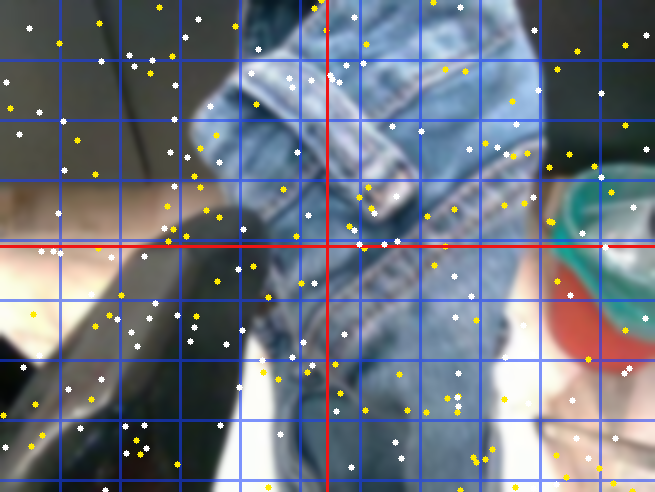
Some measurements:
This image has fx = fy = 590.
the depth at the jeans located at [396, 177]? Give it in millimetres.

140

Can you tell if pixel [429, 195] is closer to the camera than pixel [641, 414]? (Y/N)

Y

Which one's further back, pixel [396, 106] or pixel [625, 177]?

pixel [625, 177]

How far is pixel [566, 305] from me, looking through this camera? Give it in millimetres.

790

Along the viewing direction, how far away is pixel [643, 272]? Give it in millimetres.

729

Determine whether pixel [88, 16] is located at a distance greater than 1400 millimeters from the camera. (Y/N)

N

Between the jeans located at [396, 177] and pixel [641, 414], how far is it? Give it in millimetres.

837

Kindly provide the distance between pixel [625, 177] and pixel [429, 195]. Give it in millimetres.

770

